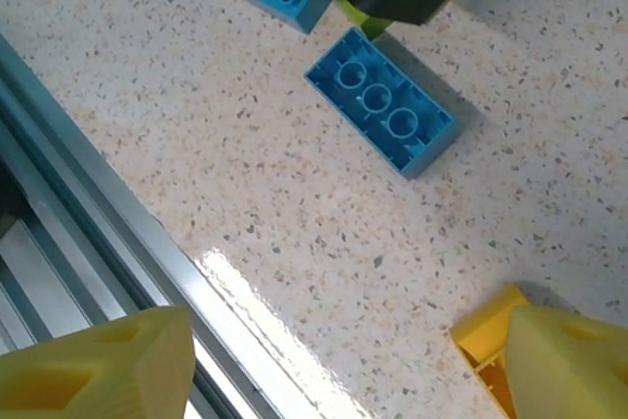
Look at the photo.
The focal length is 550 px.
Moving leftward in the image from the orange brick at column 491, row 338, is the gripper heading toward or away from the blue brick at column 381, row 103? Toward.
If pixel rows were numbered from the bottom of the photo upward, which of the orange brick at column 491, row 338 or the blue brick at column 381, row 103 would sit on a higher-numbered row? The blue brick.
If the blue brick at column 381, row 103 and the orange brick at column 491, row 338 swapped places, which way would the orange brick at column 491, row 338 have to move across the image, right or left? Left.
